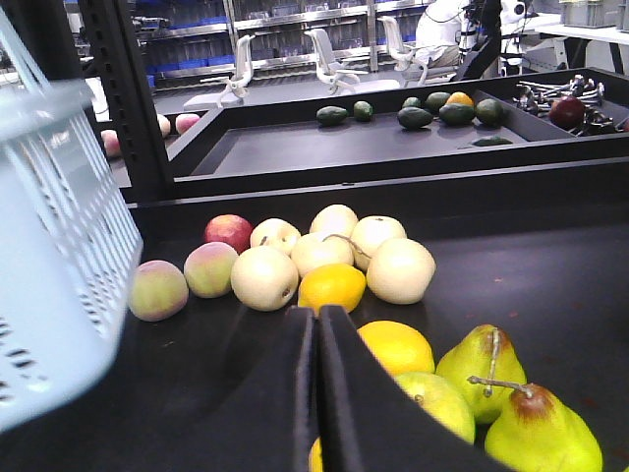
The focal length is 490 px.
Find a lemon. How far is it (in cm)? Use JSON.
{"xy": [332, 284], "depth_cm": 57.0}
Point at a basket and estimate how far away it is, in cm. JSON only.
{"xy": [71, 246], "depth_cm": 31.0}
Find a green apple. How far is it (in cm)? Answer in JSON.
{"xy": [430, 390], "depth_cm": 37.9}
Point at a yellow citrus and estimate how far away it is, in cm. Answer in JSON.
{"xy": [400, 348], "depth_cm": 44.7}
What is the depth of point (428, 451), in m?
0.062
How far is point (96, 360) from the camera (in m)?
0.277
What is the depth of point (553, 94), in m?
1.375
